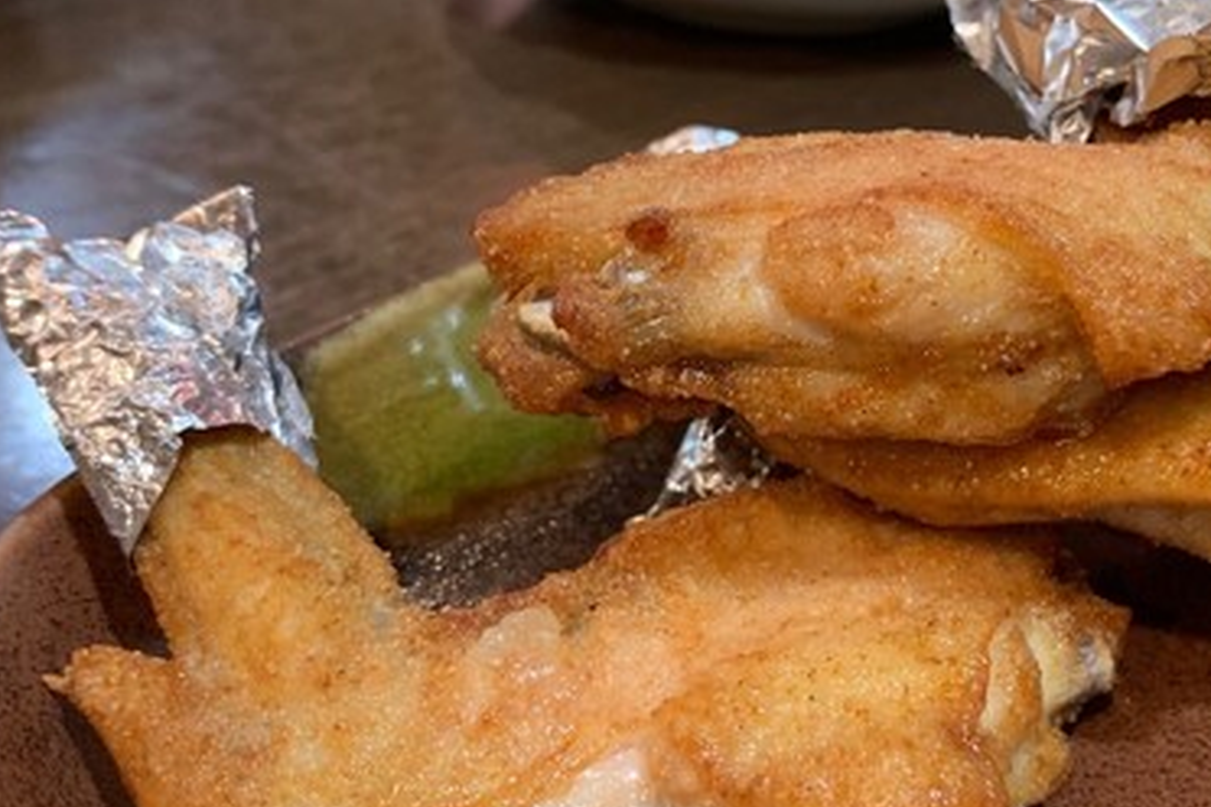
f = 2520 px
foreground pick, the fried chicken wing seen at <594, 694> vs the aluminum foil wrapped bone seen at <1160, 8>:
the fried chicken wing
